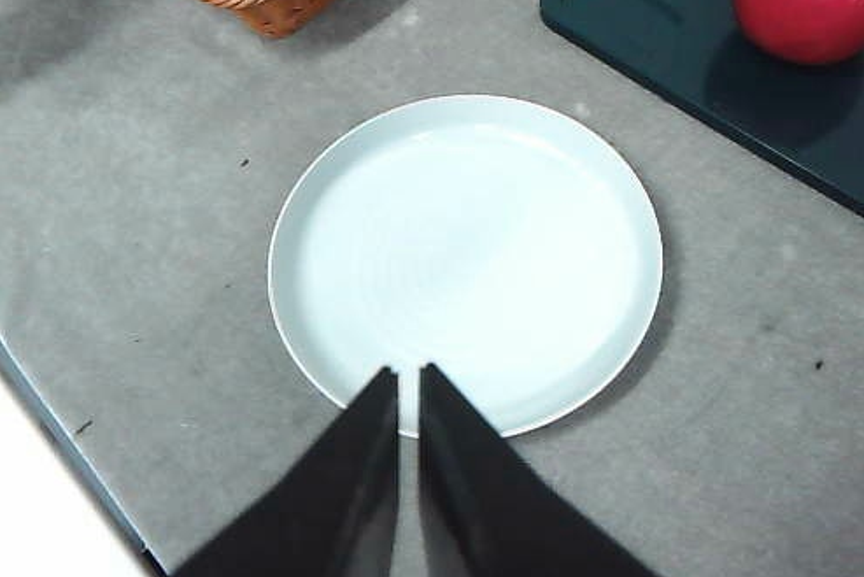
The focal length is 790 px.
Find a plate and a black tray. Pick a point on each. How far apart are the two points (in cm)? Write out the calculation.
Plate: at (470, 234), depth ≈ 39.5 cm
Black tray: at (859, 128), depth ≈ 39.4 cm
Difference in the image plane ≈ 19.9 cm
Depth difference = 39.5 - 39.4 = 0.1 cm
Distance = sqrt(difference in the image plane^2 + depth difference^2) = sqrt(19.9^2 + 0.1^2) = 19.9 cm
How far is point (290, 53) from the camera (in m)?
0.487
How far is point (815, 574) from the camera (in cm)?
29.8
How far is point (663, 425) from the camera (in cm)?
33.5
